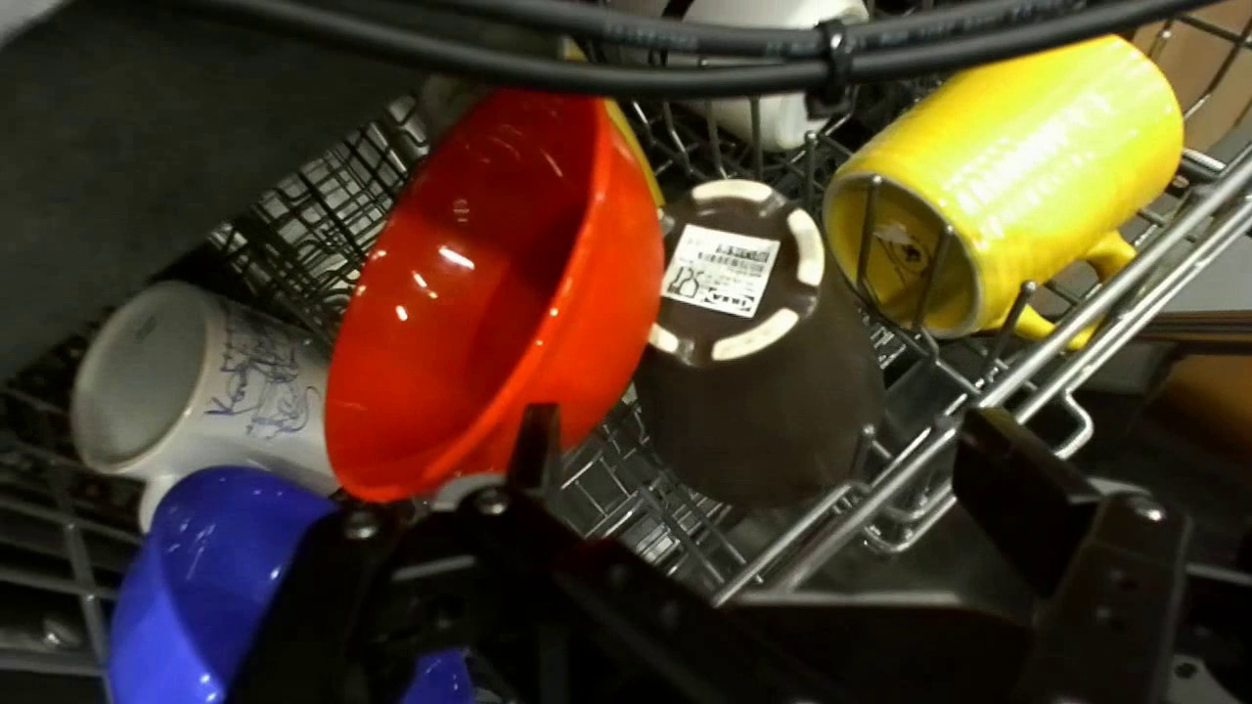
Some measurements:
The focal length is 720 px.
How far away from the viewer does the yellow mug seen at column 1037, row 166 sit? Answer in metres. 0.25 m
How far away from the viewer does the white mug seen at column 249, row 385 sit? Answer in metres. 0.28 m
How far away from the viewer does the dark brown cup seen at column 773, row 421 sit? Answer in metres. 0.22 m
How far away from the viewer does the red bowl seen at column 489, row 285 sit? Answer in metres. 0.27 m
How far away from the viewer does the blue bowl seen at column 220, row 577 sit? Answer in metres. 0.21 m
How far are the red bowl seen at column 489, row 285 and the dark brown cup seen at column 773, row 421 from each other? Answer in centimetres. 12 cm
